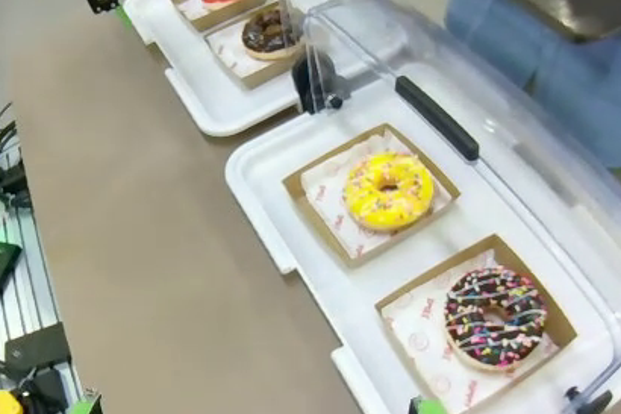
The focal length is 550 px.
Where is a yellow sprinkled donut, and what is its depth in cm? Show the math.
Pixel: (388, 191)
Edges: (344, 192), (432, 192)
Apparent size = 432 - 344 = 88 px
True size: about 9.2 cm
Depth = focal length * true size / apparent size = 550 * 9.2 / 88 = 57.5 cm
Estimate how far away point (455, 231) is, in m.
0.528
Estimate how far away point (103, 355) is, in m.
0.572
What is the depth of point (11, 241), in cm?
90.9
